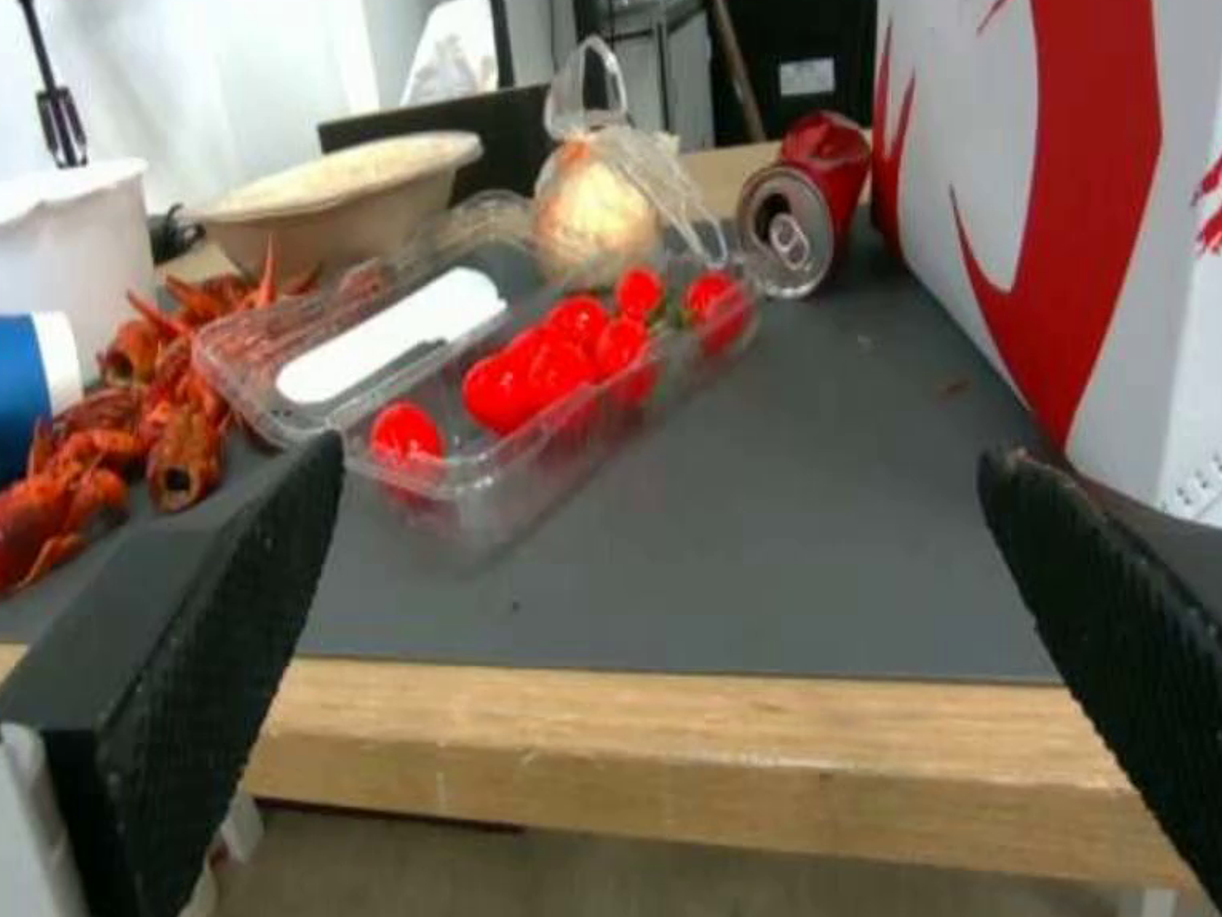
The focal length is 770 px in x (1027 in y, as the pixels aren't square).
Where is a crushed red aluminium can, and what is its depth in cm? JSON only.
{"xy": [799, 202], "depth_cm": 40.3}
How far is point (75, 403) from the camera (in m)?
0.372
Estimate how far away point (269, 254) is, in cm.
50.9
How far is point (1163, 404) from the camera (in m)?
0.200
